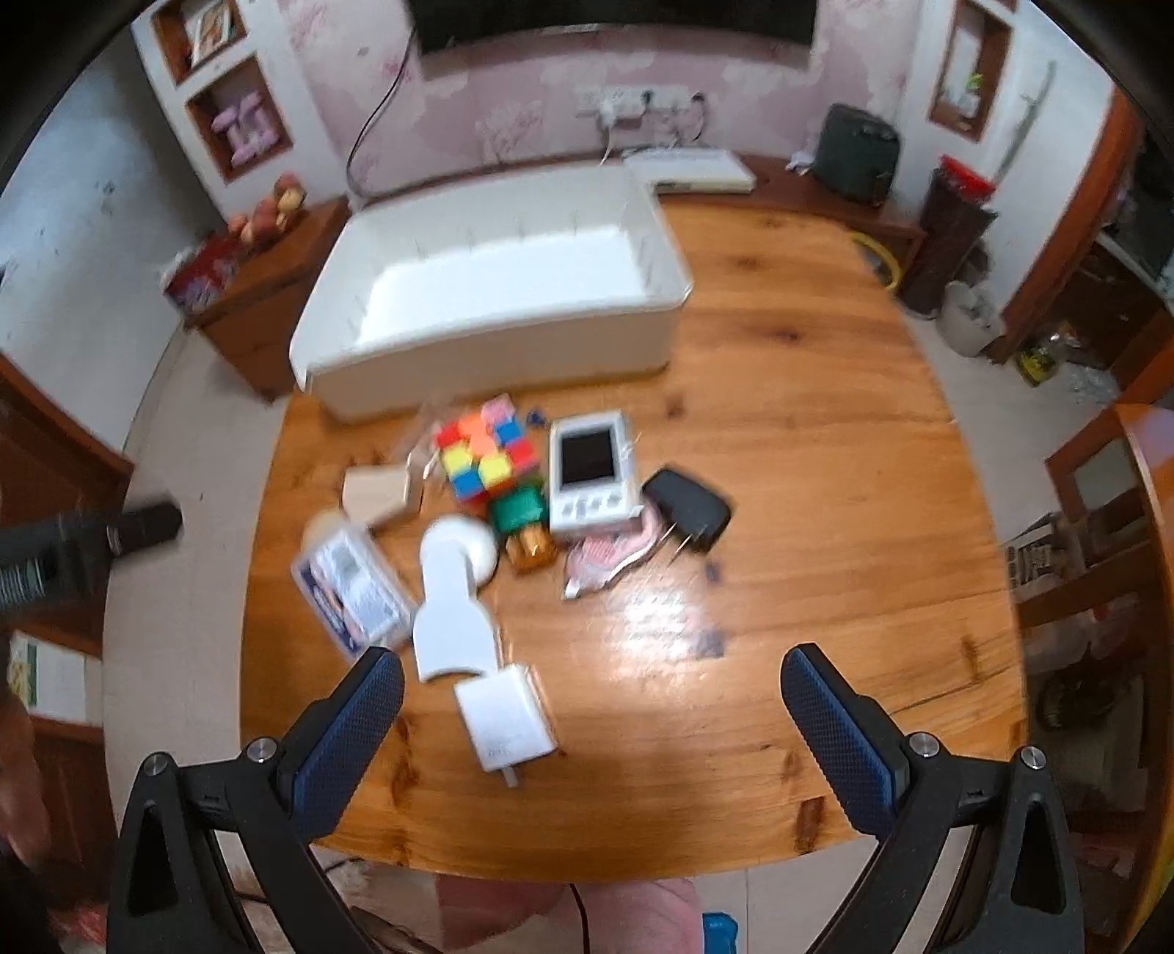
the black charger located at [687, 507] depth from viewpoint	0.279 m
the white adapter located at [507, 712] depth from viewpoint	0.236 m
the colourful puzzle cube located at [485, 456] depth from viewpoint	0.267 m
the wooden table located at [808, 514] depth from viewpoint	0.298 m
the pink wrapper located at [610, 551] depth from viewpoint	0.278 m
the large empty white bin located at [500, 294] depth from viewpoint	0.394 m
